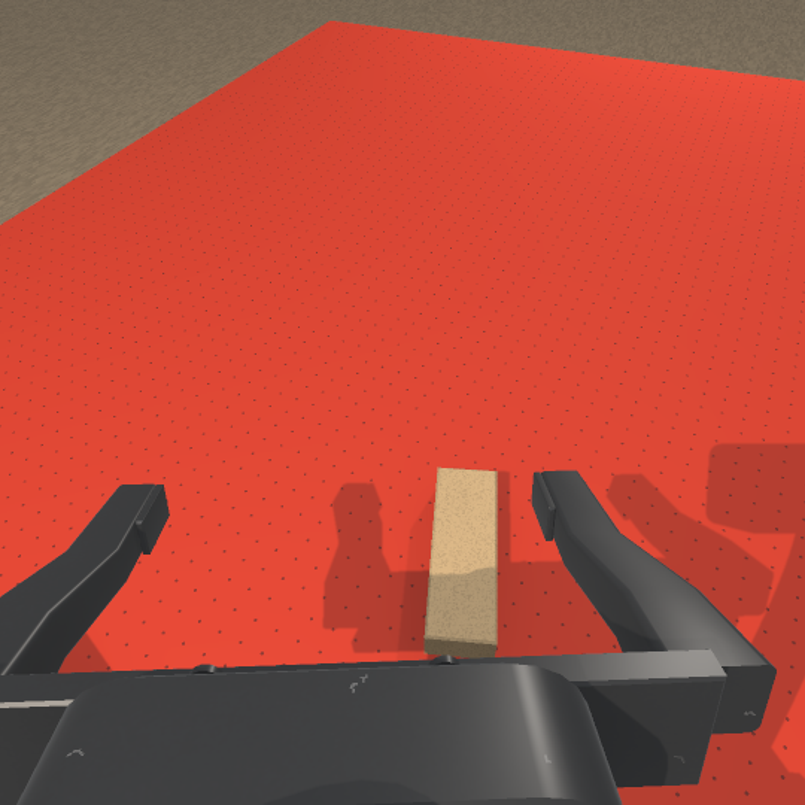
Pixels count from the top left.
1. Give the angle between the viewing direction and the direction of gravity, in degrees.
43
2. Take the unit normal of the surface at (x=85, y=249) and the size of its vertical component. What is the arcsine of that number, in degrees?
90
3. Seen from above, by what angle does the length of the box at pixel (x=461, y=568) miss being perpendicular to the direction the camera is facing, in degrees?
84
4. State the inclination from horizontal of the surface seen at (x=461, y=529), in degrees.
0
